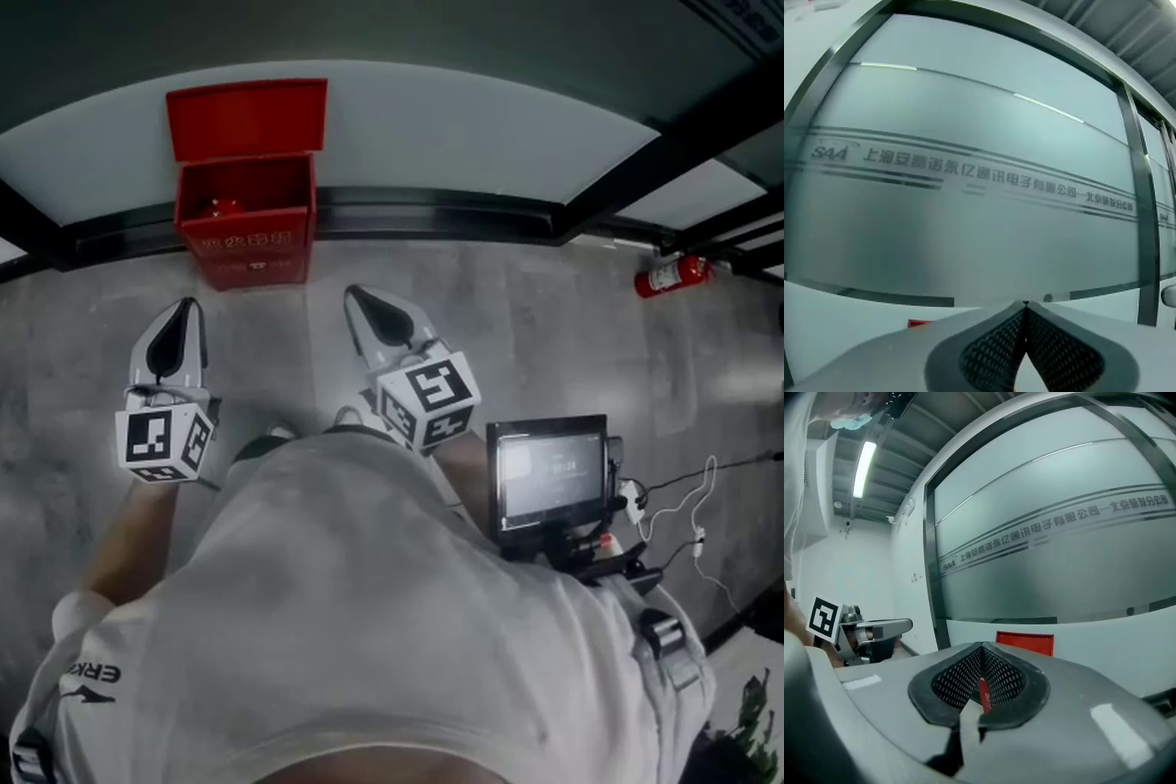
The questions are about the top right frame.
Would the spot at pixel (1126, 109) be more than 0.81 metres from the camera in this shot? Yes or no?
Yes
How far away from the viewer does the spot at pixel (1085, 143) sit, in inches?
36.7 inches
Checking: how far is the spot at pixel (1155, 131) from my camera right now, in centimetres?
123.5 centimetres
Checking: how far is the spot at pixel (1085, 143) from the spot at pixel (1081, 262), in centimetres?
70.3 centimetres
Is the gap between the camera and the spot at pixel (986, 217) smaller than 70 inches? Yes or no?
Yes
